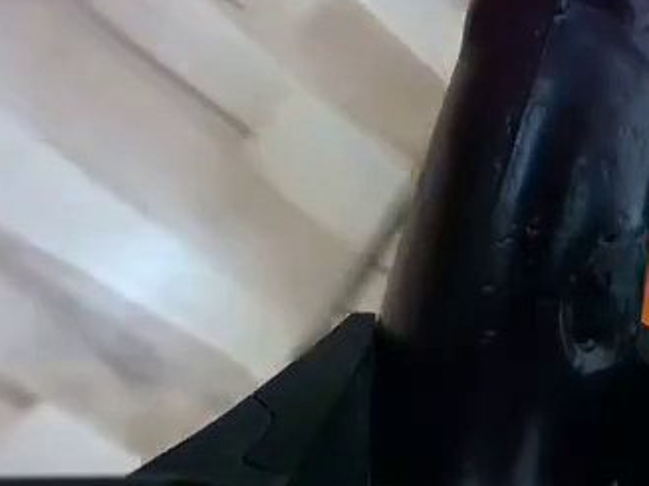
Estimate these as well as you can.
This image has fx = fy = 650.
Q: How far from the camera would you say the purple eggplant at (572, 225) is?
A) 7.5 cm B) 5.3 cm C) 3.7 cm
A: A) 7.5 cm
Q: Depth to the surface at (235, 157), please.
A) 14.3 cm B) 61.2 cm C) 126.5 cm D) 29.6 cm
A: D) 29.6 cm
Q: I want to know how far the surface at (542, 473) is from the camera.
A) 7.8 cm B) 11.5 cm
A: A) 7.8 cm
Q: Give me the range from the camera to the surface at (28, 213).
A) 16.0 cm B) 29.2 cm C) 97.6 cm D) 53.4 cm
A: B) 29.2 cm
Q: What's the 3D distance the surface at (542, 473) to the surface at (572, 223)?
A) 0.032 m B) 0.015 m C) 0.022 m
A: A) 0.032 m
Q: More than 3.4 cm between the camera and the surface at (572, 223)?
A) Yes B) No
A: A) Yes
